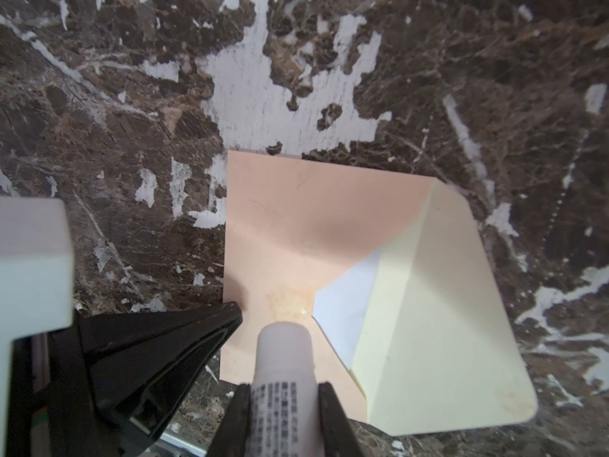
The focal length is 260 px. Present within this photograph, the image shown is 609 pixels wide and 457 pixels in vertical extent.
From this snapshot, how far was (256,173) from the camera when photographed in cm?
14.3

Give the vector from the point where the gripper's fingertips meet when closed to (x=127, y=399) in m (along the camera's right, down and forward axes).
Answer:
(-0.066, 0.017, 0.008)

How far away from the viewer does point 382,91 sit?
0.426 ft

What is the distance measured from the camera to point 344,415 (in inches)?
2.95

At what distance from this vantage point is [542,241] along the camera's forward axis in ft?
0.456

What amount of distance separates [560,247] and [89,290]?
307mm

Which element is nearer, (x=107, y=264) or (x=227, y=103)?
(x=227, y=103)

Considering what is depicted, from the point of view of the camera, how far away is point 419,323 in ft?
0.513

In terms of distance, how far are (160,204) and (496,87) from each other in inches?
7.55

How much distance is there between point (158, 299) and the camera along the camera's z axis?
0.184m

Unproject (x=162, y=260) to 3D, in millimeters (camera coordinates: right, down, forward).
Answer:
(-102, 22, 174)

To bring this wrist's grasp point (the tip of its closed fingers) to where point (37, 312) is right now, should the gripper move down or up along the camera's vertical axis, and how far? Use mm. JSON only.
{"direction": "up", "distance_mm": 29}

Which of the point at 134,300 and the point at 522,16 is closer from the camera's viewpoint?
the point at 522,16

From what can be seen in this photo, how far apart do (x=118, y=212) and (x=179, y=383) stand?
11.4 cm

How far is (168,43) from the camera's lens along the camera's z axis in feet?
0.447

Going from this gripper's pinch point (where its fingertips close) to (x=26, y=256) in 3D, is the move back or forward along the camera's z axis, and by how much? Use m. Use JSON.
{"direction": "back", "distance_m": 0.037}

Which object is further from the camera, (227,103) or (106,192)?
(106,192)

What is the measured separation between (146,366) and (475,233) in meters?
0.173

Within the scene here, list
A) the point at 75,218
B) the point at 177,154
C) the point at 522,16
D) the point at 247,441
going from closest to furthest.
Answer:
1. the point at 247,441
2. the point at 522,16
3. the point at 177,154
4. the point at 75,218

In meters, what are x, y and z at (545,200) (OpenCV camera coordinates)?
(0.114, -0.013, 0.134)

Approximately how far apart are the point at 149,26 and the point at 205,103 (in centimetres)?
4.8

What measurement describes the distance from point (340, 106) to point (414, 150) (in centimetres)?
4.3

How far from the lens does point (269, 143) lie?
0.471 ft

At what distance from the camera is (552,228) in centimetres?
13.7

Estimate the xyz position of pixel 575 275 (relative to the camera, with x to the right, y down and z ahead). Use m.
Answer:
(0.135, 0.022, 0.141)

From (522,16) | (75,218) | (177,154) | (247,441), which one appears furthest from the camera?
(75,218)

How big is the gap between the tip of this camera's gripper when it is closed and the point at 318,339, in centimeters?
7.9
